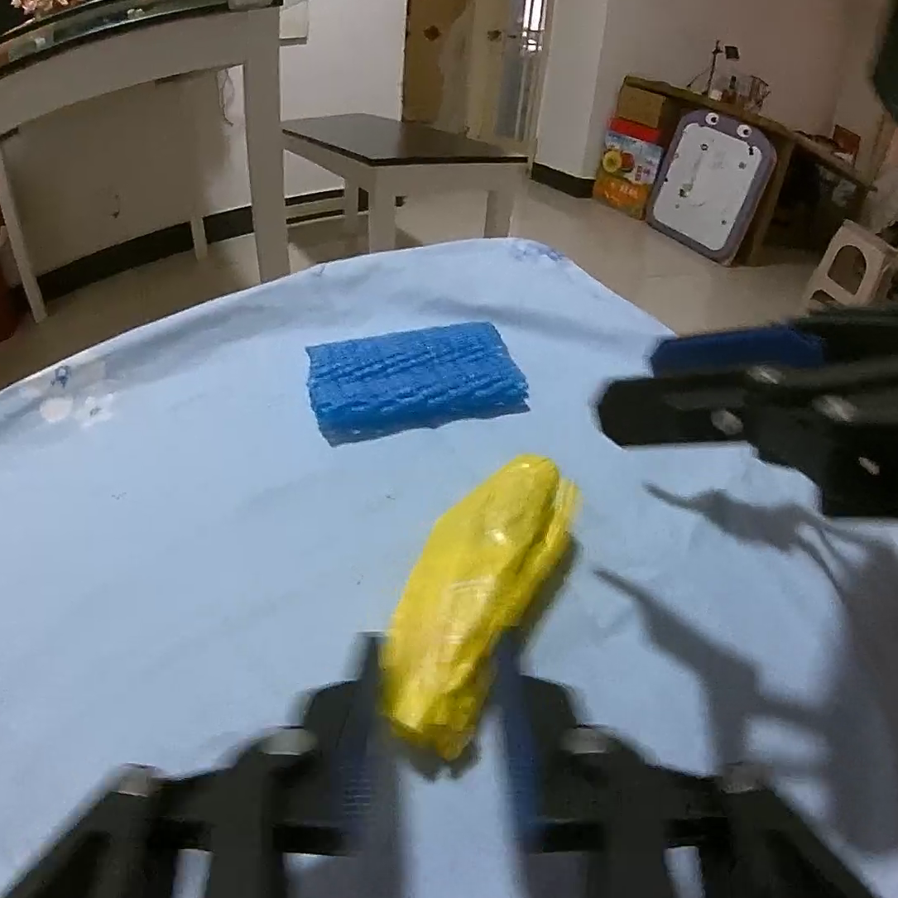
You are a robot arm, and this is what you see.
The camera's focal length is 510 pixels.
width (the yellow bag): 3.1 cm
